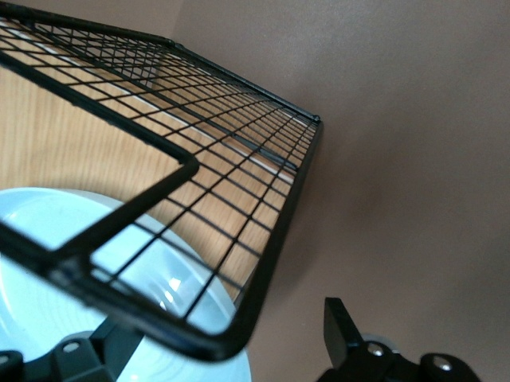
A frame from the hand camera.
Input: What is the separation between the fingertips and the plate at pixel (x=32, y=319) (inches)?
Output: 7.2 in, roughly.
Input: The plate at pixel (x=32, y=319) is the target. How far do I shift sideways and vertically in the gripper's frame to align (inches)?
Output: Shift 6.4 in to the left and 1.9 in down.
